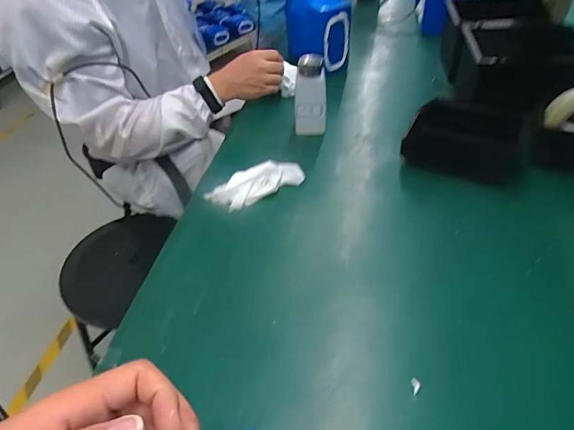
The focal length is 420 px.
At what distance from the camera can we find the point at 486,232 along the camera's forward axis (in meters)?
0.560

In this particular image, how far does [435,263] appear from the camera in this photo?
538 millimetres

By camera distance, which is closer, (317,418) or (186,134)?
(317,418)

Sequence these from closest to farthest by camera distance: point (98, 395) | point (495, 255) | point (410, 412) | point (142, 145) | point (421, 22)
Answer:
point (98, 395), point (410, 412), point (495, 255), point (142, 145), point (421, 22)

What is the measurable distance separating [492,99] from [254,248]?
44.6 centimetres

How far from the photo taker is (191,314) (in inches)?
19.66

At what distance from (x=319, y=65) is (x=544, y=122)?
1.139 feet

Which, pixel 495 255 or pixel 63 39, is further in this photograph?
pixel 63 39

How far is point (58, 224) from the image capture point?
86.46 inches

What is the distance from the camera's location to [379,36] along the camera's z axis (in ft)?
3.358

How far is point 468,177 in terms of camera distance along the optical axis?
0.627 metres

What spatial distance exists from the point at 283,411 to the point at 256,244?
231mm

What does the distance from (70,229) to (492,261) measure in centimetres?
216.9

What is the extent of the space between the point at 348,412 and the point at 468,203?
343 millimetres

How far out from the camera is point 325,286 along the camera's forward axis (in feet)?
1.735

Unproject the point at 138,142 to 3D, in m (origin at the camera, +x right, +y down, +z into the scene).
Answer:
(-0.276, -0.134, 0.771)

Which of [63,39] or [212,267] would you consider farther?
[63,39]

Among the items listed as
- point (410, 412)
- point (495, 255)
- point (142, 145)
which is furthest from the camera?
point (142, 145)

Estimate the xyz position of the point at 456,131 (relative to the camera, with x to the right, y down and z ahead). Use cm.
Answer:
(24.3, -12.1, 59.8)

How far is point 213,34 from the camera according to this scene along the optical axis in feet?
8.240

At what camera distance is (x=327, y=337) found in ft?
1.567

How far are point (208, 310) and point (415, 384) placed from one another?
9.62 inches

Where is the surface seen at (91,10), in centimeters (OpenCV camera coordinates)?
(-31.3, -32.8, 66.7)
